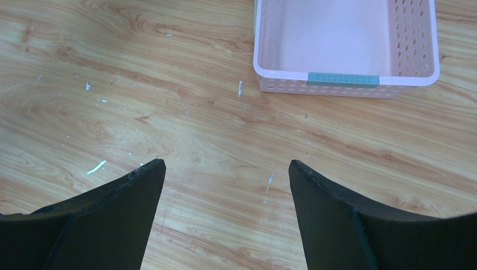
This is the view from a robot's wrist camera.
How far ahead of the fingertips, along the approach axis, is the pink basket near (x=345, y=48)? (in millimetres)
Approx. 258 mm.
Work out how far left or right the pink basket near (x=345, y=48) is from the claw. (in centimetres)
My estimate is 17.2 cm to the right.
